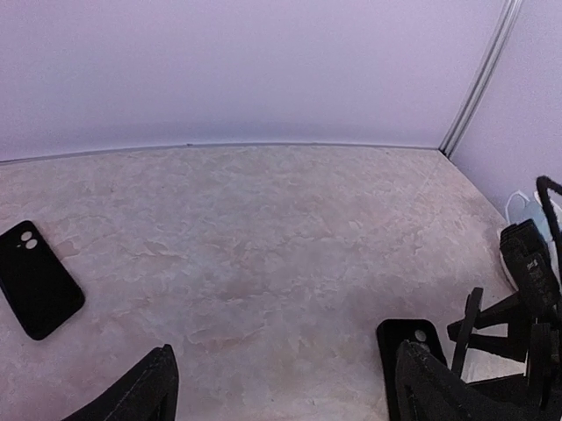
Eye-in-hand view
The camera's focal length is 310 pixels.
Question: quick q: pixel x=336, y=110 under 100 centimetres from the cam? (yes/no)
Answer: yes

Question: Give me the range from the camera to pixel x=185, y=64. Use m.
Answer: 0.416 metres

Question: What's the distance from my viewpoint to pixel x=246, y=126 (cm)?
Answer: 53.4 centimetres

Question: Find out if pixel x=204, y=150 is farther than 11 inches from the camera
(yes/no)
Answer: yes

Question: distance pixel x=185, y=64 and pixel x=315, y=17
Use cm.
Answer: 21.6 centimetres

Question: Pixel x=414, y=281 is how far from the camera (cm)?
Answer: 37.3 centimetres

